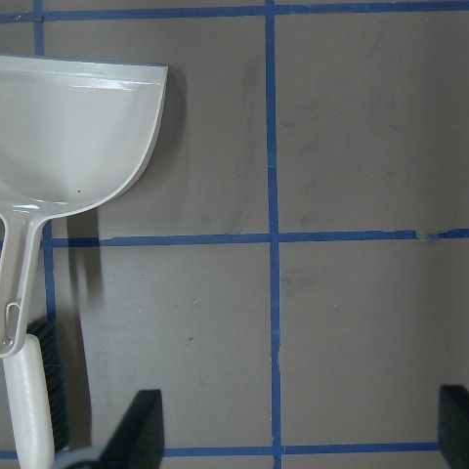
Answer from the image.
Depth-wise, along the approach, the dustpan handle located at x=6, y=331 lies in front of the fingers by 24.7 cm.
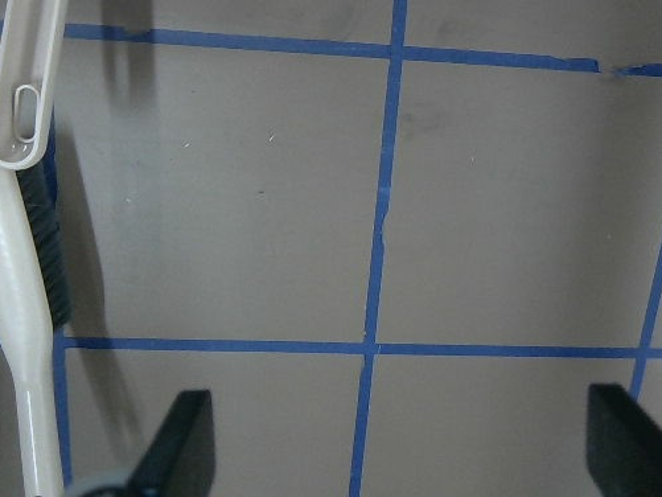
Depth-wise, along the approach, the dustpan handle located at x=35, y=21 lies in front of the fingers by 20.4 cm.
